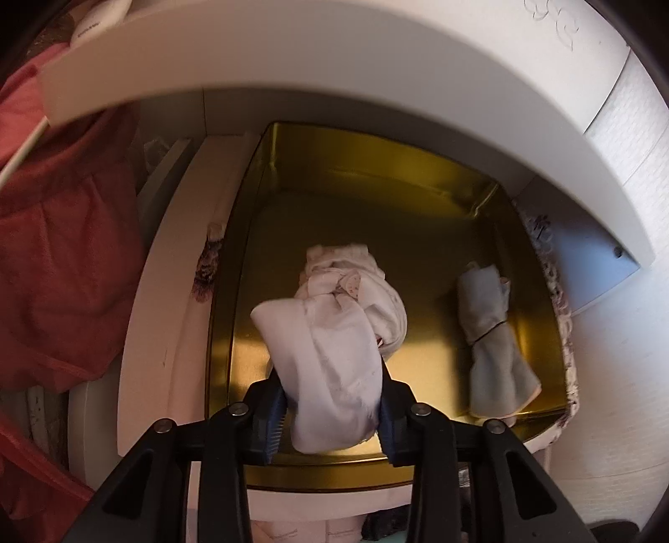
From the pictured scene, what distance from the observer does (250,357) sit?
0.168m

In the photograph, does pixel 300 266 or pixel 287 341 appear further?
pixel 300 266

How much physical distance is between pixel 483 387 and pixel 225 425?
189mm

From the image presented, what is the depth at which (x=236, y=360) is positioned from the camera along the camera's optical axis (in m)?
0.165

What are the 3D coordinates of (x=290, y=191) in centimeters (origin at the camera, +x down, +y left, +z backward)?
(-9.8, 4.2, -24.8)

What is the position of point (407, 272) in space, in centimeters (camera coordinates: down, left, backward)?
(-1.3, -7.1, -23.3)

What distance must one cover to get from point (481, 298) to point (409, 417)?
0.148 meters

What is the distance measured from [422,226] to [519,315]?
0.148 m

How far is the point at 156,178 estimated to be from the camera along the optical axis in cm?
23.3

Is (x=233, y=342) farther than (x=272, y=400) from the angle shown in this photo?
Yes

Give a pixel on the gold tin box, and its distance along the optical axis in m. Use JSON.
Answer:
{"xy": [368, 201], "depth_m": 0.264}

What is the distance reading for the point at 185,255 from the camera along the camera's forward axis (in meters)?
0.194

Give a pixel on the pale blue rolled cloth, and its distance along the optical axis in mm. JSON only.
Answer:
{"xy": [494, 334], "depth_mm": 172}

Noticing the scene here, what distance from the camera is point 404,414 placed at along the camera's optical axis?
0.076 meters

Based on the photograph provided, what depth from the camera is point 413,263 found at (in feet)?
0.784

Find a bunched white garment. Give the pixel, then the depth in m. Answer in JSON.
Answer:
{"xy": [335, 334], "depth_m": 0.098}

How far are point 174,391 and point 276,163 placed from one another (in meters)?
0.242

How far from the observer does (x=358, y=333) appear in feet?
0.329

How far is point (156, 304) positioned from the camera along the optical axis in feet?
0.558
